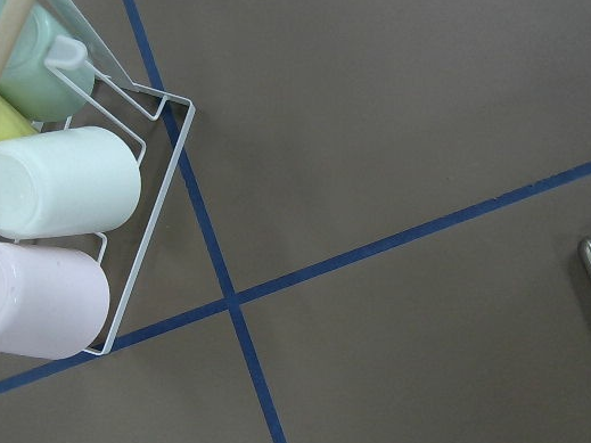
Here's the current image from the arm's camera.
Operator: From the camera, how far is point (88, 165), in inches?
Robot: 12.9 inches
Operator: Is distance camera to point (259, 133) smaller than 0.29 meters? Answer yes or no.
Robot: no
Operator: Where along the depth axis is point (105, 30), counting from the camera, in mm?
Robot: 488 millimeters
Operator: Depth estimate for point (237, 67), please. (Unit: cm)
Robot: 47.6 centimeters
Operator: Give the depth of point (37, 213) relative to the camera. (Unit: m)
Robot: 0.299 meters
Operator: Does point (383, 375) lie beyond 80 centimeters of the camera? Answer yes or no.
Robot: no
